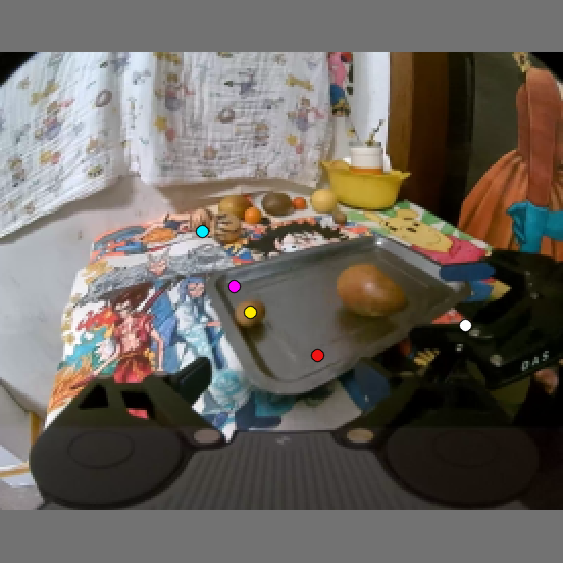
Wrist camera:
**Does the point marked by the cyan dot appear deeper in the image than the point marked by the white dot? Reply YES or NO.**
YES

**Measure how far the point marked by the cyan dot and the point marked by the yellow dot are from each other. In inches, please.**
11.2 inches

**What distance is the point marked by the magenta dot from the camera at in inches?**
12.7 inches

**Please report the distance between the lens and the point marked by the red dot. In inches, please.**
9.1 inches

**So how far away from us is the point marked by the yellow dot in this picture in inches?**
9.6 inches

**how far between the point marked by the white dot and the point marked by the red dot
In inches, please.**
5.3 inches

